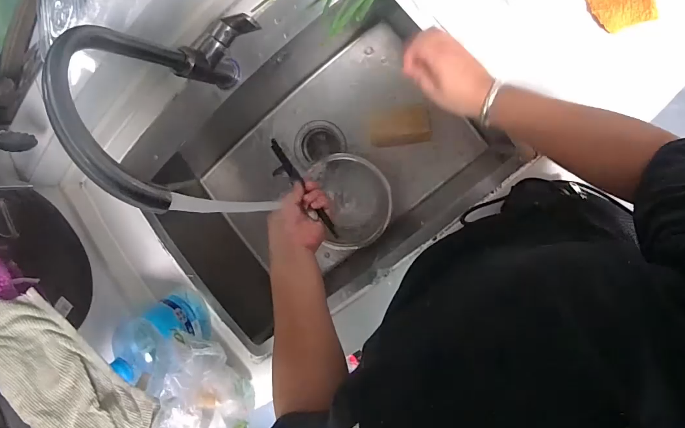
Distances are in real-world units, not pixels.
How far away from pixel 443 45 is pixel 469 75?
50 millimetres

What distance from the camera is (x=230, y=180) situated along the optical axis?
87.3 cm

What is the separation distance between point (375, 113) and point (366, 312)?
0.39 metres

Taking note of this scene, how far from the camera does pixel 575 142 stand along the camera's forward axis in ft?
1.19

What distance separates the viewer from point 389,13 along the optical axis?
711mm

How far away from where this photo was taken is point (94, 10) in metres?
0.48

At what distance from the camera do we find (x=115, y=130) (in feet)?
2.13

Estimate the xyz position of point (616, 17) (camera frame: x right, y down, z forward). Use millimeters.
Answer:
(409, -289, 441)

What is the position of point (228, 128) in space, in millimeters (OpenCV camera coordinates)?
(-252, -182, 836)

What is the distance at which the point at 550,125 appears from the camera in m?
0.39

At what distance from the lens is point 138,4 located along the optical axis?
0.47 m

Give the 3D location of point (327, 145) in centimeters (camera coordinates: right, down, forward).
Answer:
(-3.4, -14.8, 86.1)

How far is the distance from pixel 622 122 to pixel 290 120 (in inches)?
25.03

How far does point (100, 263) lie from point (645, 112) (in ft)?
3.24

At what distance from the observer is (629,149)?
1.015ft

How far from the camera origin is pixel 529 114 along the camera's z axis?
0.40 m
